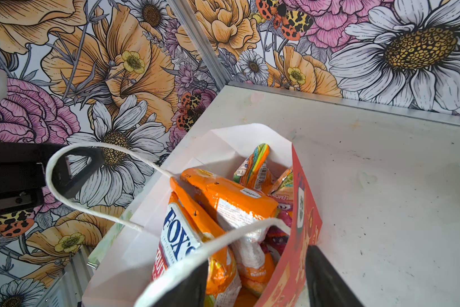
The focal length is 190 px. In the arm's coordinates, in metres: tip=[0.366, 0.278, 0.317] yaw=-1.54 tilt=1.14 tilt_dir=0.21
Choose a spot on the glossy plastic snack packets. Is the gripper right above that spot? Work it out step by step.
Glossy plastic snack packets: at (242, 203)
Spot straight below the gripper: (281, 268)
Gap right in the image ≈ -0.032 m
Gap up in the image ≈ 0.050 m
Image right, in the arm's axes = (cos(yaw), sin(yaw)) = (cos(-1.54), sin(-1.54)) = (0.031, -1.000)
Image up, in the arm's axes = (-sin(yaw), cos(yaw)) = (1.000, 0.031)
Move = gap right · image right + gap up · image up = -0.032 · (0.031, -1.000) + 0.050 · (1.000, 0.031) = (0.049, 0.034) m
New position = tip + move = (0.366, 0.278) + (0.049, 0.034) = (0.415, 0.312) m
Length of the move = √(0.049² + 0.034²) = 0.060 m
Lined up (within 0.02 m)? 0.060 ≥ 0.02, so no
